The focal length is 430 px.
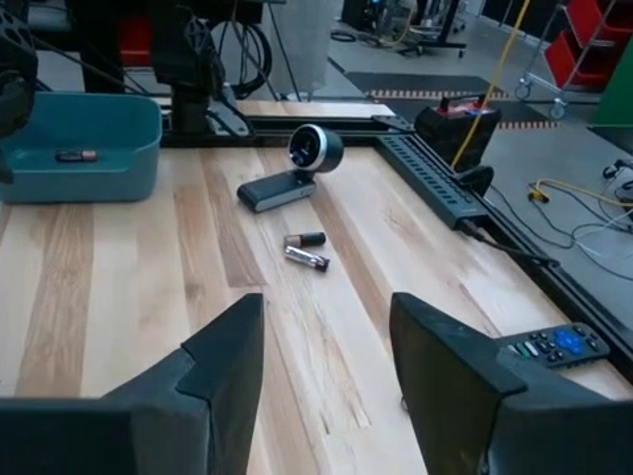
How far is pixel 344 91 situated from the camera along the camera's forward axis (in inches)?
133.43

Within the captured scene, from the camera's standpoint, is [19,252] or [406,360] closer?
[406,360]

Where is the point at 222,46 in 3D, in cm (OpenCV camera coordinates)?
(-32.1, -64.6, 142.4)

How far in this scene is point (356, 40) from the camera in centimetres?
468.7

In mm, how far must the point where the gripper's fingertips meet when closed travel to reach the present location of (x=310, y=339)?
298

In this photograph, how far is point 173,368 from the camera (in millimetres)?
66

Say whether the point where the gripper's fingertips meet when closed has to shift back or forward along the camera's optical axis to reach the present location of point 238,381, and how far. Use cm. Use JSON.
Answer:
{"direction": "back", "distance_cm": 3.1}

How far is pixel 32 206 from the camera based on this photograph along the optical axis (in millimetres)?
463

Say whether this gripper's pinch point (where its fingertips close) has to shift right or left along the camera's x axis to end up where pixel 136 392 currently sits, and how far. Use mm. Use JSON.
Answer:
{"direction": "left", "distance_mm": 28}

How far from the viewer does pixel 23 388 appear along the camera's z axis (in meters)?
0.306

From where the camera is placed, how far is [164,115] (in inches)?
25.95

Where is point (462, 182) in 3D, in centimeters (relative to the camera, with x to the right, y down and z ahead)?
(21.2, -8.0, 64.5)

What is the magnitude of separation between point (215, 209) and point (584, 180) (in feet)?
10.127

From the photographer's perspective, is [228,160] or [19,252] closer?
[19,252]

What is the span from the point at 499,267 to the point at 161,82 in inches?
19.94

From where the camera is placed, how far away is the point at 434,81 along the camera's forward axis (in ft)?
13.140

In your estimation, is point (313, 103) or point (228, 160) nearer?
point (228, 160)

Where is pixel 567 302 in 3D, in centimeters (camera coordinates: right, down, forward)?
(27.8, 7.3, 49.3)

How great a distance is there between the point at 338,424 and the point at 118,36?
0.867 metres

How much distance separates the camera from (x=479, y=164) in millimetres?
2640

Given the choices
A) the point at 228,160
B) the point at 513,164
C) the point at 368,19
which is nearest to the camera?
the point at 228,160

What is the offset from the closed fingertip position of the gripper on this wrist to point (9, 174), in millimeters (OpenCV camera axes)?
(-236, -67, 196)

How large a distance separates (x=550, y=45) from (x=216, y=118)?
4.267 m

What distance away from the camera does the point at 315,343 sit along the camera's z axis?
15.55 inches

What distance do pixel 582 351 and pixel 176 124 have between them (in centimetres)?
57.5

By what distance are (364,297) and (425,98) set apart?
3456 millimetres

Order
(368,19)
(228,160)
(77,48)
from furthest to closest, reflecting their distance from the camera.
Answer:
(368,19) → (77,48) → (228,160)
